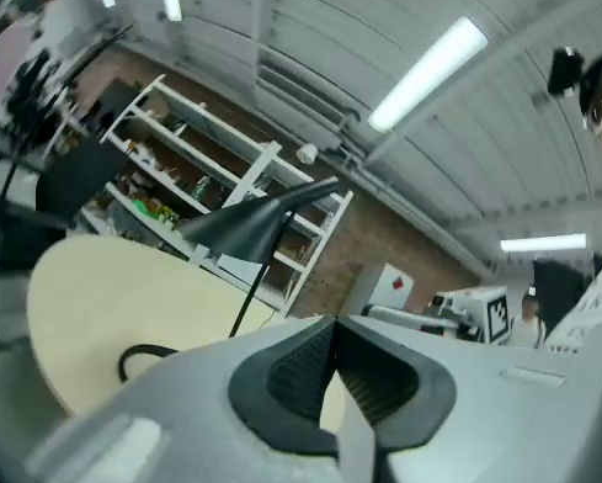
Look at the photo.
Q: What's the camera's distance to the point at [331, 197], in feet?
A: About 6.5 ft
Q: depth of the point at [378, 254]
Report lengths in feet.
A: About 8.6 ft
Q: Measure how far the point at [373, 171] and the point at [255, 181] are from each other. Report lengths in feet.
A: About 5.8 ft
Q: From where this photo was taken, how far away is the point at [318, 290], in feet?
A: About 8.2 ft
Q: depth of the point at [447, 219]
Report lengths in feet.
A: About 8.3 ft
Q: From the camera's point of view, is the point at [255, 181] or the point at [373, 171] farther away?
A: The point at [373, 171]
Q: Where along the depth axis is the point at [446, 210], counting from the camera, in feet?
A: About 7.7 ft
